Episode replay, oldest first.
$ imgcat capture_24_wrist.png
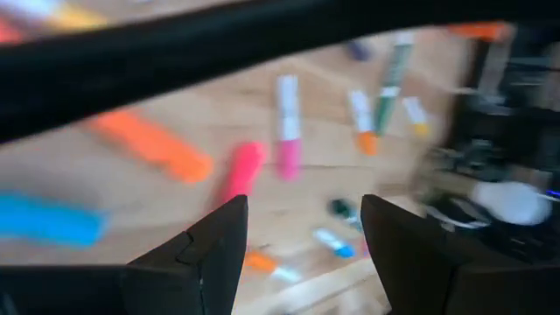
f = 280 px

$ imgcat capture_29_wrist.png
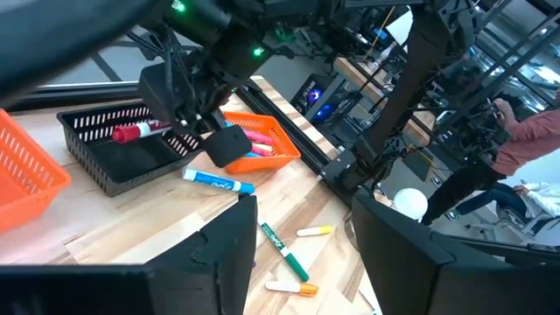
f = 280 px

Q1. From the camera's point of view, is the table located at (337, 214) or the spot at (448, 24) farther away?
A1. the table located at (337, 214)

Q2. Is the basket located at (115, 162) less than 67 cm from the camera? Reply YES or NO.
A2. YES

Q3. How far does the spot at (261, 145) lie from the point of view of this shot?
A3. 56.4 cm

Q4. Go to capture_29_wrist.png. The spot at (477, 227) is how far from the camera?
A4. 346.5 cm

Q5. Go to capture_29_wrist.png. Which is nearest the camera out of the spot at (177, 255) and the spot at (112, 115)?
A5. the spot at (177, 255)

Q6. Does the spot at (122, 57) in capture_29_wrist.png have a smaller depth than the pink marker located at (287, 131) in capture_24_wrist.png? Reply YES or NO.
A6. NO

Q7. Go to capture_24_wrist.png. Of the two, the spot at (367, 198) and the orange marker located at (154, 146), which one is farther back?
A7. the orange marker located at (154, 146)

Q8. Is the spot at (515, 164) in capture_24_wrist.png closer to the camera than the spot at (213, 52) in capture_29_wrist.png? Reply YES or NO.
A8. NO

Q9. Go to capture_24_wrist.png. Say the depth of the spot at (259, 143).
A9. 22.4 cm

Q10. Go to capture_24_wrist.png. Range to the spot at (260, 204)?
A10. 24.0 cm

